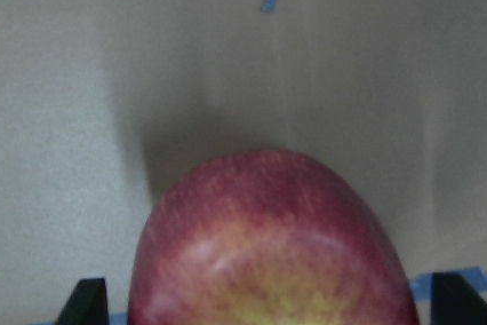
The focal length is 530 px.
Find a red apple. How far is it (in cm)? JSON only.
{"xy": [268, 270], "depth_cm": 11.3}
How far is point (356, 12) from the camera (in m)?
0.163
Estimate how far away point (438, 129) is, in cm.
17.0
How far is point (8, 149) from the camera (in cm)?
17.1
